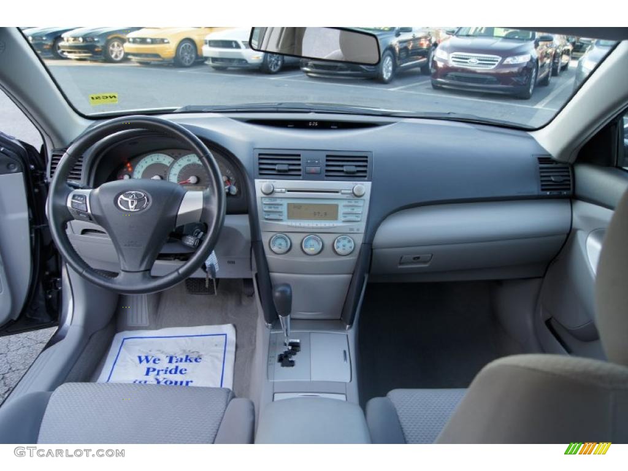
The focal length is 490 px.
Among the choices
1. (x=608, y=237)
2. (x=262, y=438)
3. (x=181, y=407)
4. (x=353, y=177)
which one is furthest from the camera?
(x=353, y=177)

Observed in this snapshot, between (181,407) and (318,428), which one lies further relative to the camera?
(181,407)

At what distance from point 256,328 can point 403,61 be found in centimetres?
167

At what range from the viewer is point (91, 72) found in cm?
267

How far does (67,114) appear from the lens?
2270 millimetres

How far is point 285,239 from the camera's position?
2238mm

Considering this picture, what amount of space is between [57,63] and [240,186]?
1.01 metres

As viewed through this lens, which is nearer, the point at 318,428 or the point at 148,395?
the point at 318,428

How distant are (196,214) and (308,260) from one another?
624 millimetres

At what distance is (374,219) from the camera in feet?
7.32

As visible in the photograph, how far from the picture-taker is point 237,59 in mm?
2600

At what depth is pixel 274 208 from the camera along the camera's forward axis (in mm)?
2203

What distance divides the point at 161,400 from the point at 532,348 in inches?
77.9

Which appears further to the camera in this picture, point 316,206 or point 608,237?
point 316,206

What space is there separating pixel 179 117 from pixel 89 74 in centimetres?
75

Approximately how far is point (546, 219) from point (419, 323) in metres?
0.98

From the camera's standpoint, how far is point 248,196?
2.22 meters

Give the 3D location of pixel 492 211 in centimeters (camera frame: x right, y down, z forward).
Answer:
(84, -11, 231)

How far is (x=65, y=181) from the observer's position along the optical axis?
1.86 metres

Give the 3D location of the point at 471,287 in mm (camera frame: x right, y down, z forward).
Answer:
(976, 320, 3020)

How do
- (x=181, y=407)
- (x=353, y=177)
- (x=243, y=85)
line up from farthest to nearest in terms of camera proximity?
(x=243, y=85)
(x=353, y=177)
(x=181, y=407)

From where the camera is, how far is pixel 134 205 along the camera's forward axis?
1.79 meters

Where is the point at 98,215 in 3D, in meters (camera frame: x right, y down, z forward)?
(-0.81, -0.07, 1.83)
